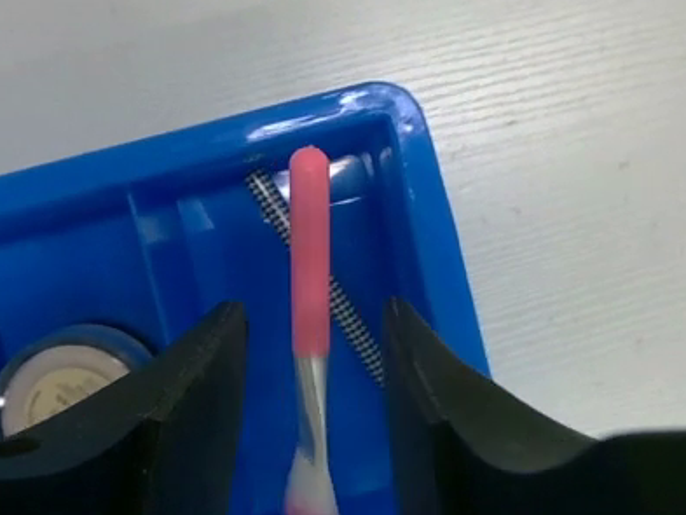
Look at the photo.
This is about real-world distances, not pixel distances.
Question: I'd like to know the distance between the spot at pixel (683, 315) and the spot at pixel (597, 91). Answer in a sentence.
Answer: I'd say 9.8 cm.

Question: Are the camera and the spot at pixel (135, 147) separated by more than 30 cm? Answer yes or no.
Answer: no

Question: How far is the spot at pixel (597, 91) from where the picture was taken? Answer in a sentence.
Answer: The spot at pixel (597, 91) sits about 27.3 cm away.

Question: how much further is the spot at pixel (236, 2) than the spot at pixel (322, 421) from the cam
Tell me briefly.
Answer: About 7.1 cm.

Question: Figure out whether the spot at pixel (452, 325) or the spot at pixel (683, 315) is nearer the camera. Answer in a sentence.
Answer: The spot at pixel (452, 325) is in front.

